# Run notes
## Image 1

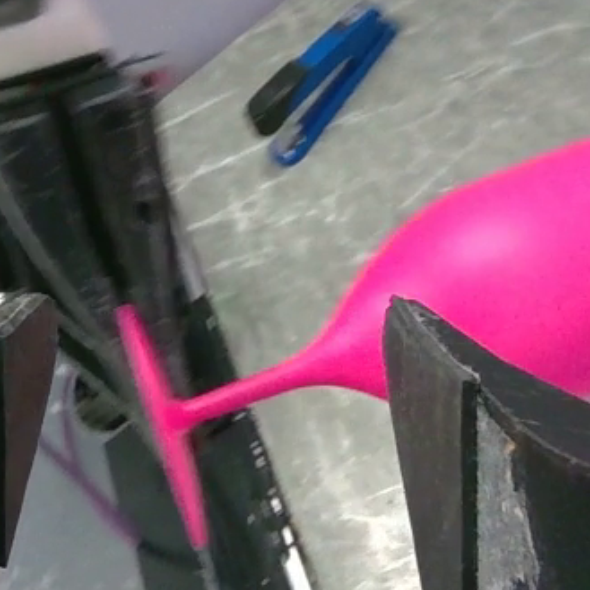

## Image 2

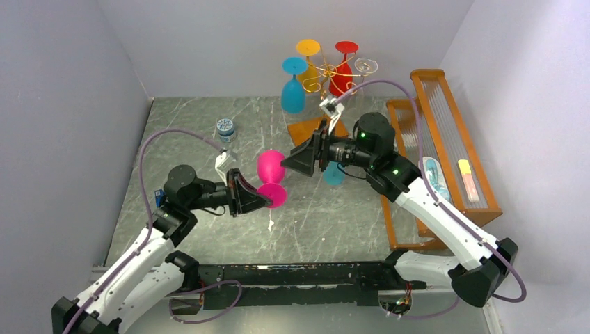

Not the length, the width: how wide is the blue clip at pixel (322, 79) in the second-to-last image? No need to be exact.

I'd estimate 6 cm.

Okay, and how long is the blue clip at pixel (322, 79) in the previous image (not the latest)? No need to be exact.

About 14 cm.

